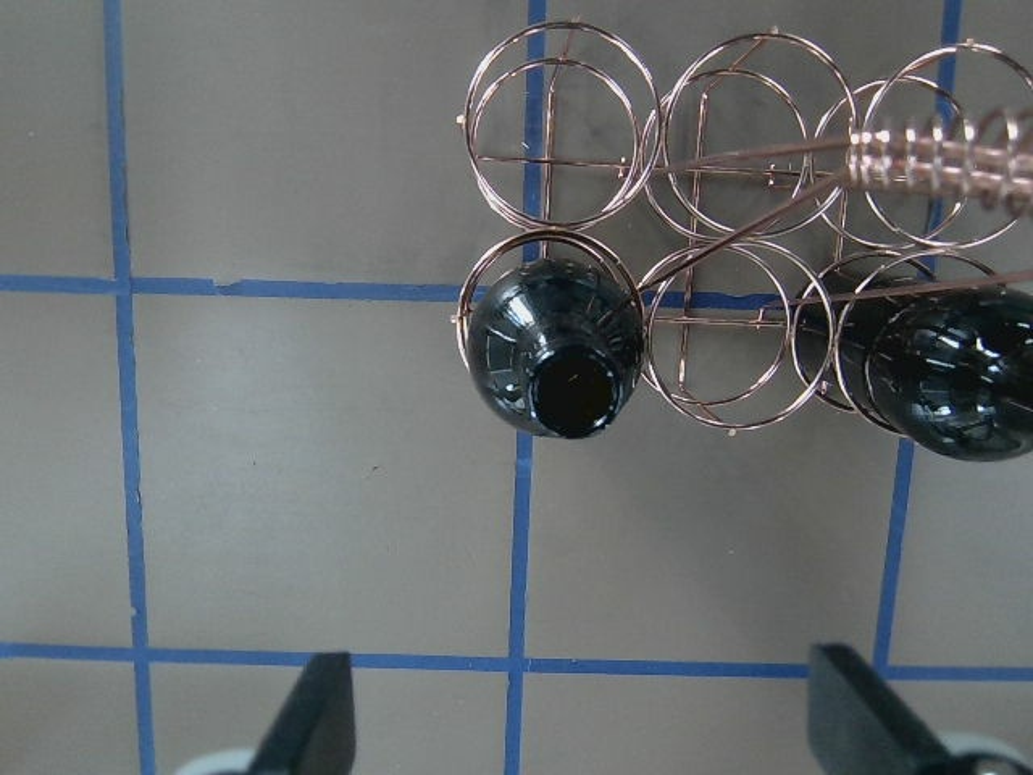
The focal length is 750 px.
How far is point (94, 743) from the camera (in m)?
0.496
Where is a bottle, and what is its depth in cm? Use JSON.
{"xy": [533, 372], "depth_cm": 20.0}
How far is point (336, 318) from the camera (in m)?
0.450
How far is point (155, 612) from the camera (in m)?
0.481
